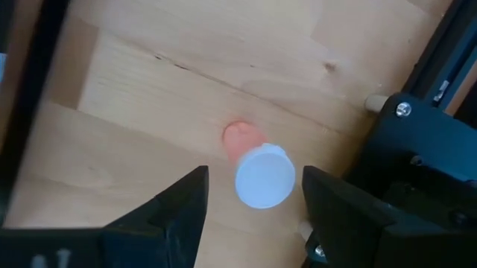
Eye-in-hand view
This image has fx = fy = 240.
To aim straight at the small pink bottle near <259, 173>, how far up or down in the gripper's own frame should the gripper travel, in millimetres? Roughly is fine.
Up 4 millimetres.

What's the camera's distance to the small pink bottle near <259, 173>, in millimetres? Roughly is fine.
102 millimetres.

